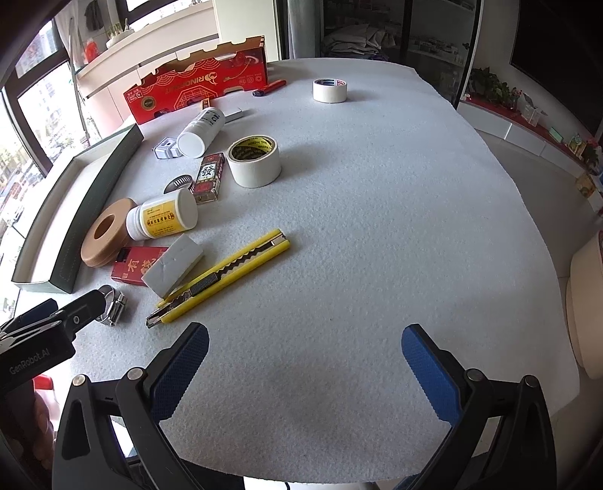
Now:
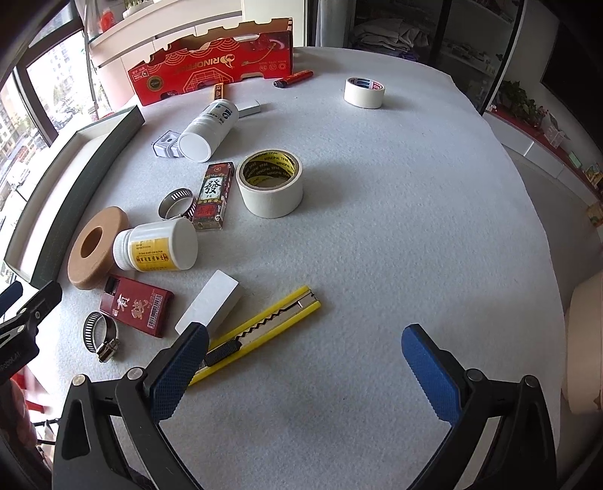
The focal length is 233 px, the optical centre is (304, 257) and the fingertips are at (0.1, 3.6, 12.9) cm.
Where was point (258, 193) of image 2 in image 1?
[244, 164]
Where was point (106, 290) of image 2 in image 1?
[118, 260]
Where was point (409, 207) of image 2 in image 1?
[372, 167]
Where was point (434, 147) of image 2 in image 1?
[394, 124]
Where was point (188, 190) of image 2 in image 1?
[188, 175]
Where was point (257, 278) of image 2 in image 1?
[247, 229]
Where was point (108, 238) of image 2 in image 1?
[121, 217]
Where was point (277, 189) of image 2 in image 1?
[258, 160]
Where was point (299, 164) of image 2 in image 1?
[275, 143]
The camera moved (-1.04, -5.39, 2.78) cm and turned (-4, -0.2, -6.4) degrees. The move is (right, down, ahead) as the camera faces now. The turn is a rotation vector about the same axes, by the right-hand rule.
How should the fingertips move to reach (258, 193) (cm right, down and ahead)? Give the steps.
In image 1: (244, 164)
Lens distortion: too large to triangulate
Depth ≈ 14.8 cm
Right of the camera ≈ -3.0 cm
Down from the camera ≈ -4.3 cm
From the fingertips = (right, down, depth) - fingertips = (-3.0, -4.3, 14.8) - (0.1, 3.6, 12.9) = (-3.1, -7.9, 1.9) cm
Would the fingertips close on that exact spot? no
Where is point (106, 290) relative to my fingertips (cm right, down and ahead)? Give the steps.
In image 1: (118, 260)
Lens distortion: too large to triangulate
Depth ≈ 13.5 cm
Right of the camera ≈ -15.9 cm
Down from the camera ≈ 2.6 cm
From the fingertips = (right, down, depth) - fingertips = (-15.9, 2.6, 13.5) - (0.1, 3.6, 12.9) = (-16.0, -1.0, 0.6) cm
Would the fingertips close on that exact spot? no
